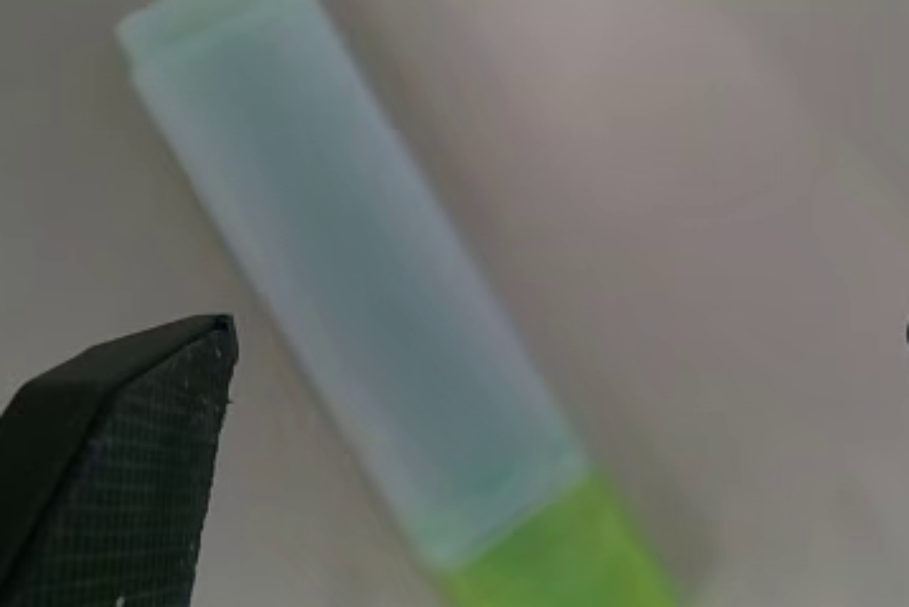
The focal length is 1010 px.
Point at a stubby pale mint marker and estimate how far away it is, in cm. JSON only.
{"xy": [318, 199], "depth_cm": 14.4}
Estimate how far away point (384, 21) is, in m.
0.152
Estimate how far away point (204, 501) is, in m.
0.093
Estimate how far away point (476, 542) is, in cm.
14.4
